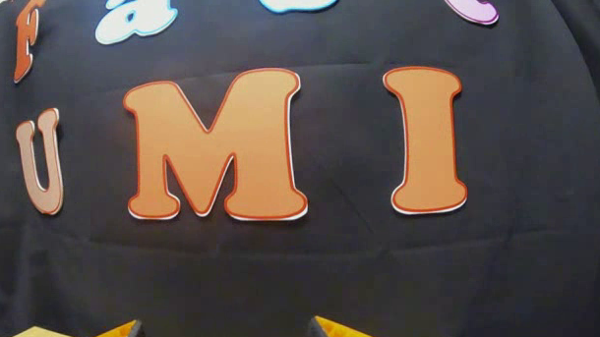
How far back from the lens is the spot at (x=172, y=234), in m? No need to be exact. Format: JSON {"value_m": 0.58}
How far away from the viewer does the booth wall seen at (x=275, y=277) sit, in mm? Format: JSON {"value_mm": 580}
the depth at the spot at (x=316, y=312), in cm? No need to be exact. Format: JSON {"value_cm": 58}
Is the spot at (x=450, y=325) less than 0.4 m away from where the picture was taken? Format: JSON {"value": false}
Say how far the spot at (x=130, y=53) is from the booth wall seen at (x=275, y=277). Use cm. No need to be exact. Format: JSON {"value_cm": 64}
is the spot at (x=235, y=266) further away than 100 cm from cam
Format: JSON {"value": false}
